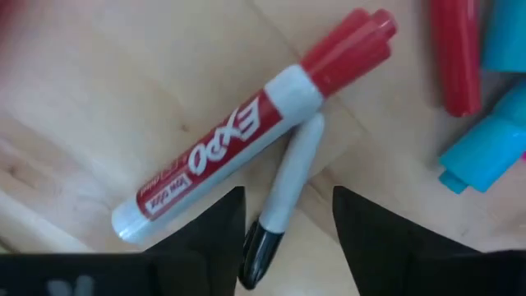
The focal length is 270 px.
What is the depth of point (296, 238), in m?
0.123
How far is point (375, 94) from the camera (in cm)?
9.6
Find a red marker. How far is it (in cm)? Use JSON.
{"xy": [351, 50], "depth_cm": 7.8}
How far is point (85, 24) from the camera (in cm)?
9.1
